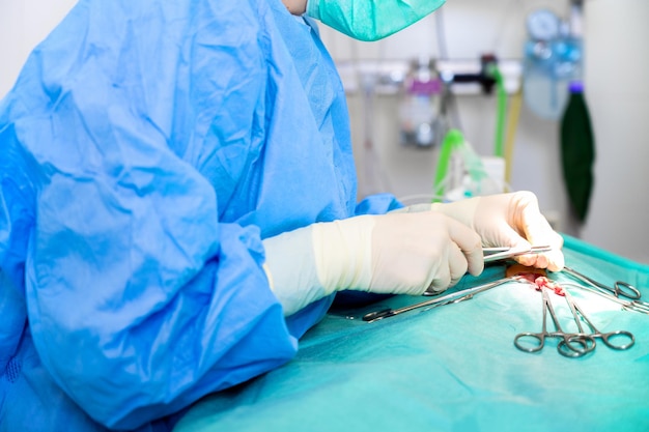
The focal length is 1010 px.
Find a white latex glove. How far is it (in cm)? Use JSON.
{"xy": [371, 257], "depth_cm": 96.6}
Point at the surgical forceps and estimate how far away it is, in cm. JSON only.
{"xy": [438, 300], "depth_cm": 105.5}
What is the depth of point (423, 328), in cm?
95.9
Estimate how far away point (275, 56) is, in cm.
96.5
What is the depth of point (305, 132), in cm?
97.8
